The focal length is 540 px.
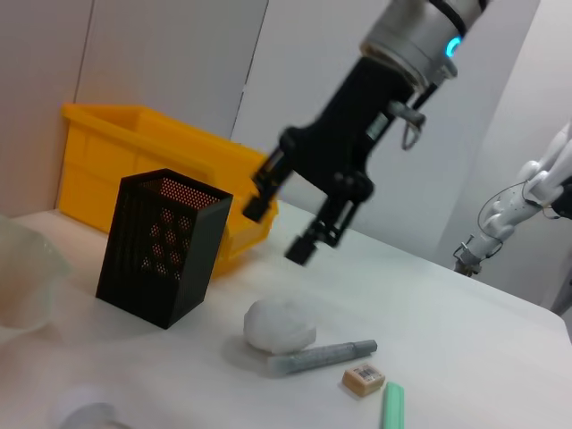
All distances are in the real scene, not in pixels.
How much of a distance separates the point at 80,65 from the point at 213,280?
0.874ft

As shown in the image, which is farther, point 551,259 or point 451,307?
point 551,259

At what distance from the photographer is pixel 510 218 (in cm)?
190.9

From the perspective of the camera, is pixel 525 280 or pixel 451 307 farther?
pixel 525 280

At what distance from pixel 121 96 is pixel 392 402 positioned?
462 millimetres

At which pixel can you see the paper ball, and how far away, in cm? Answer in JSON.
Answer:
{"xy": [279, 324], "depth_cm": 45.1}

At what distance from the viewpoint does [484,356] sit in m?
0.61

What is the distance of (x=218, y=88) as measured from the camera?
873 millimetres

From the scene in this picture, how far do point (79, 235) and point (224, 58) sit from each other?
1.309 feet

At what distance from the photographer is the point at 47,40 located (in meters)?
0.53

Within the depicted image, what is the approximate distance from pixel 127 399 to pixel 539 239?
7.727 ft

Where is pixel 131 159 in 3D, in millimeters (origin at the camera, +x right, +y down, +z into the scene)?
(-153, -59, 565)

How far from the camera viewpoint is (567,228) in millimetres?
2334

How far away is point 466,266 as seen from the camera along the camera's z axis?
199.0 centimetres

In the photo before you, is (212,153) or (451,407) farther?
(212,153)

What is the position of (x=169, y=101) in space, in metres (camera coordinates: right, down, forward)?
(-0.153, -0.160, 0.758)

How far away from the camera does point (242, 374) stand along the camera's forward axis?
43.6 centimetres

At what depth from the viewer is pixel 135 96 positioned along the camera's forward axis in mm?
685
